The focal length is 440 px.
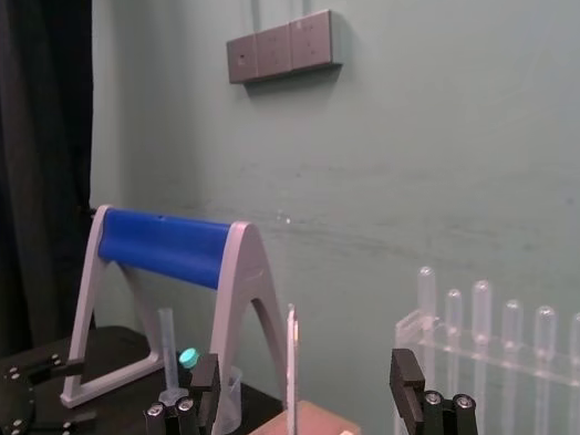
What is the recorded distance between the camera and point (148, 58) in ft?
3.76

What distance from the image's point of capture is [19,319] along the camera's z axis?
39.34 inches

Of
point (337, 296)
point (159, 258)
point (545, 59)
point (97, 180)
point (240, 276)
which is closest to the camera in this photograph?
point (240, 276)

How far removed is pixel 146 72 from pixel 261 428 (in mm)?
1001

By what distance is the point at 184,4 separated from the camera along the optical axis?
3.358ft

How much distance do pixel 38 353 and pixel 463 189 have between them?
30.61 inches

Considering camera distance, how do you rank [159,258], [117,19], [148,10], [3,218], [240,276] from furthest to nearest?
[117,19] > [148,10] > [3,218] > [159,258] > [240,276]

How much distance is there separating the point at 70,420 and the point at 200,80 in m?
0.80

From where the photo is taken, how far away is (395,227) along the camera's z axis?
0.76 metres

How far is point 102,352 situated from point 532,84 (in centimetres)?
80.4

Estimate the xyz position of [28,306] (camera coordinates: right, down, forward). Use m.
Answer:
(-0.570, 0.193, 0.931)

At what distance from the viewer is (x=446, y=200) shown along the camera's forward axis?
68.9cm

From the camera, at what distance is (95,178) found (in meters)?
1.45

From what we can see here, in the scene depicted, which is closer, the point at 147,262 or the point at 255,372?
the point at 147,262

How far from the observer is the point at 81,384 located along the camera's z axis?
665 millimetres

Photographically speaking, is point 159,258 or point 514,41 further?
point 514,41

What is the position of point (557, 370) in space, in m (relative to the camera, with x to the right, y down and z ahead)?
(0.205, 0.117, 0.337)

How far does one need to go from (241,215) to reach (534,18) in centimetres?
66.1

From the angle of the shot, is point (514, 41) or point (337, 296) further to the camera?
point (337, 296)

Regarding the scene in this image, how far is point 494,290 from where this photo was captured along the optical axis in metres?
0.66

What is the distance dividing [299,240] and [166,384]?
37.8 cm

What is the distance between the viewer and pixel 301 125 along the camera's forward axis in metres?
0.85

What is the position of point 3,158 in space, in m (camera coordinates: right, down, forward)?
(-0.624, -0.128, 0.927)
